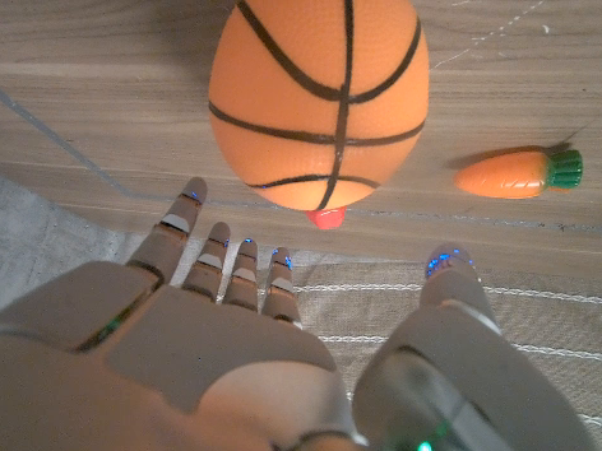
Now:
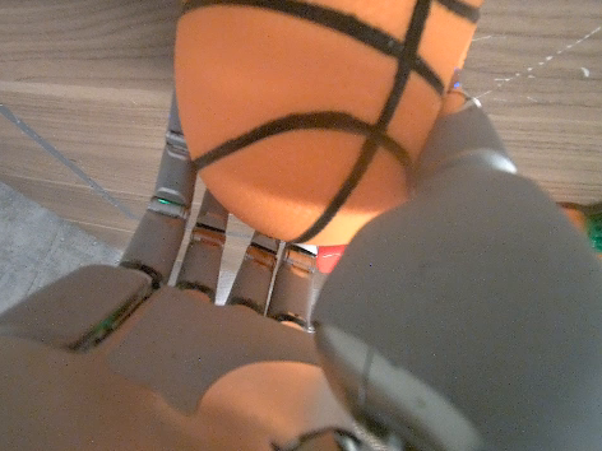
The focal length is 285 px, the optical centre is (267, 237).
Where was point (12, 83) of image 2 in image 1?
[10, 65]
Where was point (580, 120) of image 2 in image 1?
[542, 71]
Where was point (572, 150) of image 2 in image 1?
[535, 99]
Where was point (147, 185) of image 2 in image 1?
[146, 161]
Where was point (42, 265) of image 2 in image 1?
[40, 251]
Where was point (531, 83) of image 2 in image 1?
[502, 41]
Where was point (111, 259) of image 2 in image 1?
[105, 241]
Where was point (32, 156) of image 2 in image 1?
[25, 139]
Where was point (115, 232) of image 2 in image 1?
[109, 212]
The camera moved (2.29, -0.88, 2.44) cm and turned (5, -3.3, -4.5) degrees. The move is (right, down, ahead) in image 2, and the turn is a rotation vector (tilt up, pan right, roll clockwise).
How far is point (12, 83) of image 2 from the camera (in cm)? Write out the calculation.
Same point in image 1: (10, 65)
Lens distortion: small, but non-square pixels can throw off triangulation
Estimated depth ≈ 24.2 cm
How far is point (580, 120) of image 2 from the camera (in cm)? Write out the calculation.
Same point in image 1: (542, 71)
Lens distortion: small, but non-square pixels can throw off triangulation
Estimated depth ≈ 16.1 cm
